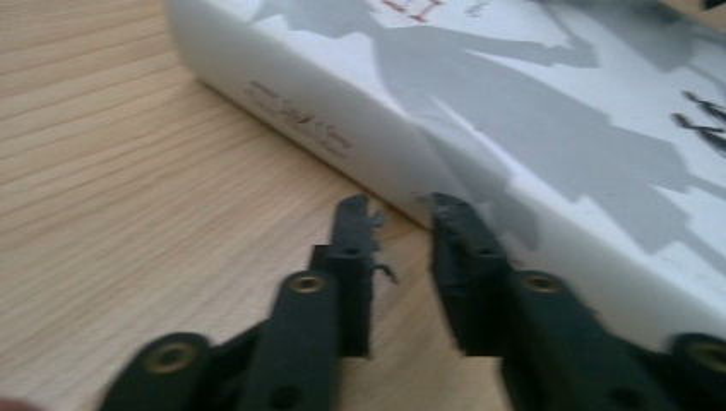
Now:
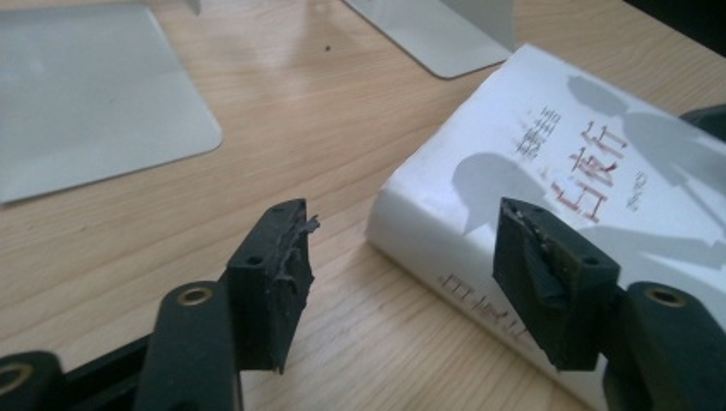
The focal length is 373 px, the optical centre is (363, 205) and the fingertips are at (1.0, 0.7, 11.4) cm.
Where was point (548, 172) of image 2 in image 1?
out of view
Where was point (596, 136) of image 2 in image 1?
out of view
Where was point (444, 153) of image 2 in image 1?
out of view
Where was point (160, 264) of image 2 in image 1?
out of view
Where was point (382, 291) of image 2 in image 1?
[201, 123]
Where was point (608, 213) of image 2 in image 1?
[440, 16]
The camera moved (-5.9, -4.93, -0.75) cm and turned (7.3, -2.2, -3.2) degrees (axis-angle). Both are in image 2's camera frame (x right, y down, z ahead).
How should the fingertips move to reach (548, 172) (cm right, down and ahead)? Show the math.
In image 1: out of view, so can't triangulate
Estimated depth ≈ 14.8 cm
Right of the camera = (x − centre x) × depth ÷ focal length = (548 − 363) × 14.8 ÷ 373 = 7.3 cm
Down from the camera = (y − centre y) × depth ÷ focal length = (172 − 205) × 14.8 ÷ 373 = -1.3 cm
From the fingertips = (right, down, depth) − fingertips = (7.3, -1.3, 14.8) − (1.0, 0.7, 11.4) = (6.3, -2.0, 3.4) cm
Between the fingers? no
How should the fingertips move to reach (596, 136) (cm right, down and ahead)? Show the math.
In image 1: out of view, so can't triangulate
Estimated depth ≈ 16.7 cm
Right of the camera ≈ 10.6 cm
Down from the camera ≈ -3.2 cm
From the fingertips = (right, down, depth) − fingertips = (10.6, -3.2, 16.7) − (1.0, 0.7, 11.4) = (9.6, -3.9, 5.3) cm
Between the fingers? no
